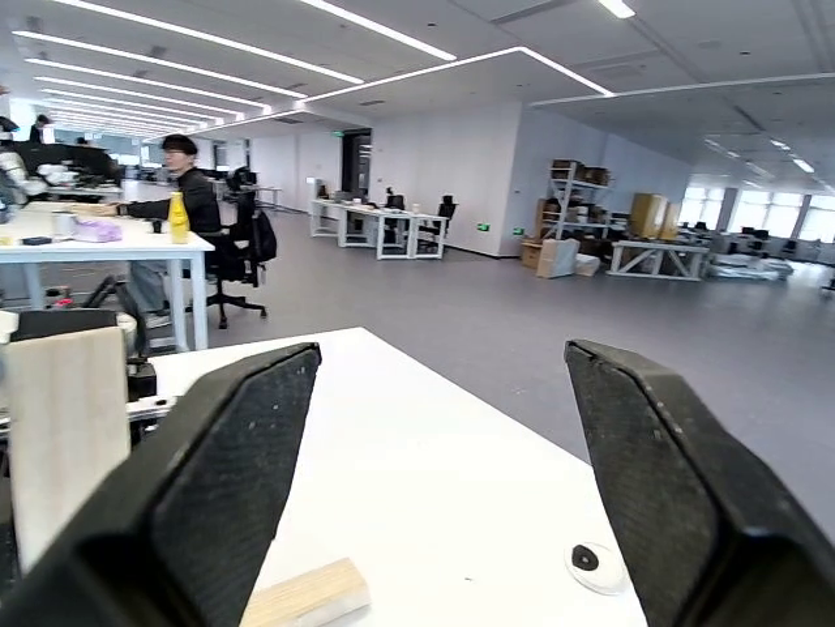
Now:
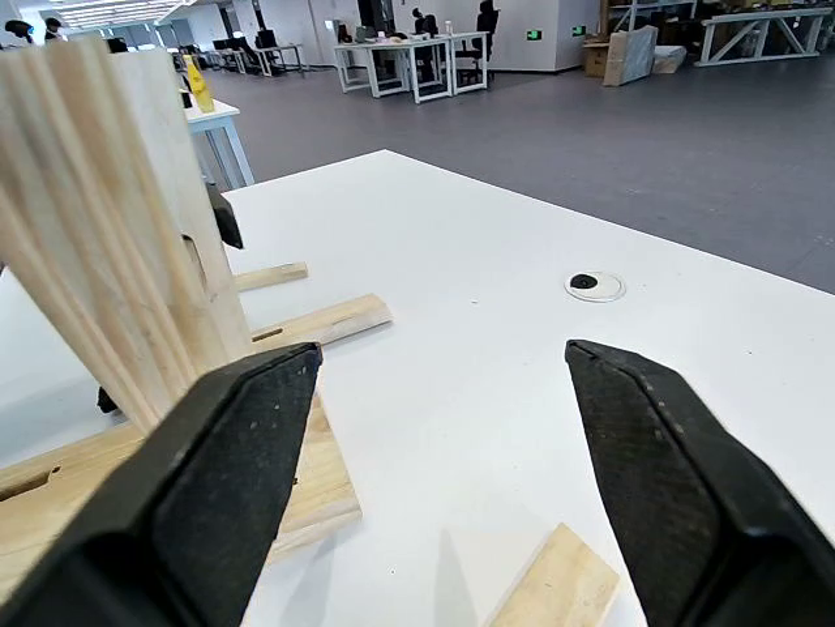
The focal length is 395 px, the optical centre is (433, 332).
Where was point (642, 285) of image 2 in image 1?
hidden
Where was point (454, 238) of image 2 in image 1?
[437, 456]
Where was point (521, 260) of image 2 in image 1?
[512, 502]
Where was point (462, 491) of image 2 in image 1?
out of view
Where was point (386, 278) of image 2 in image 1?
[364, 507]
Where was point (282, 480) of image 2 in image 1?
on the gripper
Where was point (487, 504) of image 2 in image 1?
out of view
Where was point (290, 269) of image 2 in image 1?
hidden
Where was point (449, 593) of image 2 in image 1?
out of view
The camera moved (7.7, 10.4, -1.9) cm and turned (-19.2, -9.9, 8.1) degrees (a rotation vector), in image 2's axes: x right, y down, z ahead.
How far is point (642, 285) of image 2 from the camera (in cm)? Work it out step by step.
Same point in image 1: hidden, so can't triangulate
Depth ≈ 41.0 cm
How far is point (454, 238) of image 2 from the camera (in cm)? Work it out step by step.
Same point in image 1: (437, 456)
Lens distortion: small
With the camera's turn undone = (437, 456) rotated by (19.2, 9.9, -8.1) degrees = (513, 314)
Parallax in y = 314 − 238 = 76 px
Pixels from centre = 314 − 332 = -18 px
Depth = (focal length × move down − pixels from centre × move ahead) / parallax = (395 × 10.4 − (-18) × (-1.9)) / 76 = (4108 − 34.2) / 76 = 4073.8 / 76 = 53.6 cm
